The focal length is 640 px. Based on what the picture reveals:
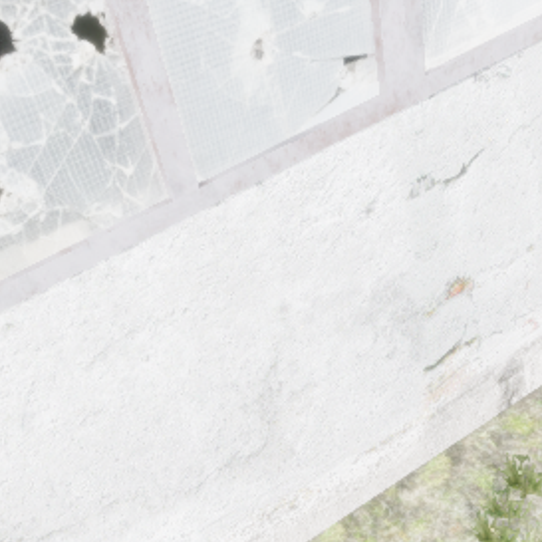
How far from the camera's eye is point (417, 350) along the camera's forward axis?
443 cm

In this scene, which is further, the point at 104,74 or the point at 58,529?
the point at 104,74

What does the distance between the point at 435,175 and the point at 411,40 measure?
0.77 m

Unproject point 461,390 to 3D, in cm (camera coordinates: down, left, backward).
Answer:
(92, -137, -488)

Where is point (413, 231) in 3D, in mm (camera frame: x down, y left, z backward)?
(-202, -815, -4021)

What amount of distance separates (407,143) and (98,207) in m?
6.89

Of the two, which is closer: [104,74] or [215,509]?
[215,509]

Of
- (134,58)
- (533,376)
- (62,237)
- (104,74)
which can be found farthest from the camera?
(104,74)

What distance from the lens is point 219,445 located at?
371 cm

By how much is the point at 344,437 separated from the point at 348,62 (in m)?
10.9

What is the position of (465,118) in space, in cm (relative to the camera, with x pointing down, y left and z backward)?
(-82, -105, -394)

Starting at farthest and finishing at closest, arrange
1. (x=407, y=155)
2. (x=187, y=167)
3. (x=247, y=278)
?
1. (x=407, y=155)
2. (x=247, y=278)
3. (x=187, y=167)

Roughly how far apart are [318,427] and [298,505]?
2.06 ft

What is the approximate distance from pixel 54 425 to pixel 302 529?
7.23 ft

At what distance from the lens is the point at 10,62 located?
19.0 metres

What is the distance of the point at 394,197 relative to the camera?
12.6 ft

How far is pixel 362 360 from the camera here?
4.16 metres

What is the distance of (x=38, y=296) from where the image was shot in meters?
2.78

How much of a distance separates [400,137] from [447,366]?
1.79 m

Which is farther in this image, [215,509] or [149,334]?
[215,509]

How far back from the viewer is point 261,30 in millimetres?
10758

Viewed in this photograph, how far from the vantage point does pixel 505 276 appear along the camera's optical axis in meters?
4.68

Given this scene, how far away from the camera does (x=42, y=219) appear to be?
1096 cm
